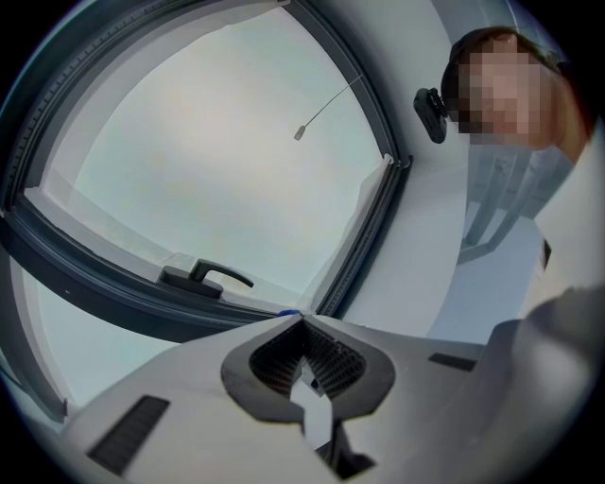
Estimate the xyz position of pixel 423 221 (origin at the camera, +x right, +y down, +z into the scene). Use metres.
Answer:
(0.424, -0.076, 0.407)

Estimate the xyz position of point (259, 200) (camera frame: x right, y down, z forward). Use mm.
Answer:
(-87, -88, 284)

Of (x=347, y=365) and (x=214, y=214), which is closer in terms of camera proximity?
(x=347, y=365)

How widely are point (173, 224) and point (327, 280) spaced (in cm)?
44.0

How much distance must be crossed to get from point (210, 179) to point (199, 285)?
0.625 ft

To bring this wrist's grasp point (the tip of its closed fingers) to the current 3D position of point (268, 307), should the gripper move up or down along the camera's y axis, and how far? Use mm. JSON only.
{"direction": "down", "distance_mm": 113}

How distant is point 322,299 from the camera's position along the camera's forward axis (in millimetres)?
459

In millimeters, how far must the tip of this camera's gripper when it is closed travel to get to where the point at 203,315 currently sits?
215

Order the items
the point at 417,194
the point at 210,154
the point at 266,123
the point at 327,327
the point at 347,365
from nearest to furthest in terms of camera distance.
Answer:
the point at 347,365 < the point at 327,327 < the point at 210,154 < the point at 266,123 < the point at 417,194

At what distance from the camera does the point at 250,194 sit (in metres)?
0.270

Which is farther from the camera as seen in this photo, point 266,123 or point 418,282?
point 418,282

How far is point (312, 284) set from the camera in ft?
1.494

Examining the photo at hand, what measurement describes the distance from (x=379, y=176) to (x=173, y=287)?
70.4 cm

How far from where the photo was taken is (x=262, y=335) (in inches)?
2.95

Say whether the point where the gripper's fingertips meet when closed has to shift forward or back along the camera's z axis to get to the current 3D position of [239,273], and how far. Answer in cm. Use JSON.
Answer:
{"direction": "forward", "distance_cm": 16.2}

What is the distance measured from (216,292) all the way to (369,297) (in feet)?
1.412

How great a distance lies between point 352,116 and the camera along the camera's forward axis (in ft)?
1.186

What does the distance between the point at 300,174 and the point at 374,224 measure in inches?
12.43

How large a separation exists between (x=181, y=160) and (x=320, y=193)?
1.051ft

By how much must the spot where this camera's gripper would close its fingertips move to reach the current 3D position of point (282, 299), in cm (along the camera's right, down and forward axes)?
(-6.3, 11.0, 28.8)

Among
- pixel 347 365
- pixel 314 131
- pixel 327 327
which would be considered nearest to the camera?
pixel 347 365

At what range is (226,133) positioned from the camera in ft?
0.672

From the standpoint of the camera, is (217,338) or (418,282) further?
(418,282)

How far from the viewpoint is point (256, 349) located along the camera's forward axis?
2.38 inches

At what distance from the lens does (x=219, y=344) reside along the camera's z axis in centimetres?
6.2

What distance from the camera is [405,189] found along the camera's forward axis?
495mm

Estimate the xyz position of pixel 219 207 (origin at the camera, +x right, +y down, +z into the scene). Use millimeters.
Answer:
(-152, -67, 241)
